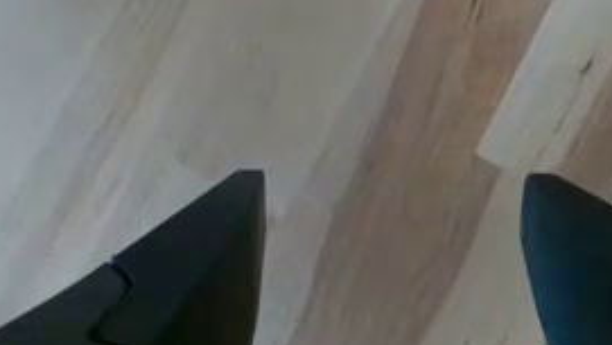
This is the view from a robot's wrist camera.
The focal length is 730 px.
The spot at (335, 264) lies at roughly 237 mm from the camera.
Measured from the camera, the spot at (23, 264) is 259 mm away.
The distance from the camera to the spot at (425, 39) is 235 mm.
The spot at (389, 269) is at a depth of 233 mm.
